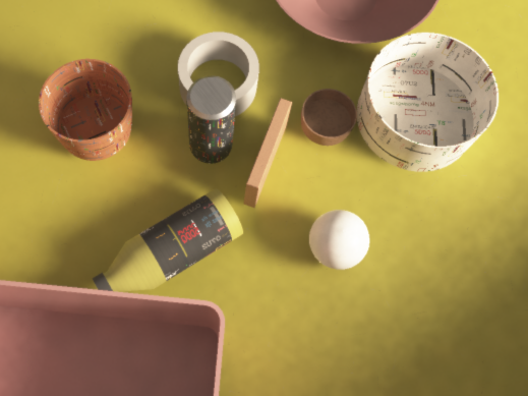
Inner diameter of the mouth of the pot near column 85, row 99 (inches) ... 4.0 inches
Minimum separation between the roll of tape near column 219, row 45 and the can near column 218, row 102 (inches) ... 0.3 inches
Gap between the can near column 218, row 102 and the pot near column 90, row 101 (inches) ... 2.6 inches
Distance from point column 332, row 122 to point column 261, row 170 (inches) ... 5.7 inches
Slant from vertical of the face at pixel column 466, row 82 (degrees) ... 1°
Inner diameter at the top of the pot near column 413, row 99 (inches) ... 5.8 inches
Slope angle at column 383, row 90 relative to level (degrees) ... 0°
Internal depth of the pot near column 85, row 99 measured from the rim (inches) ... 3.0 inches
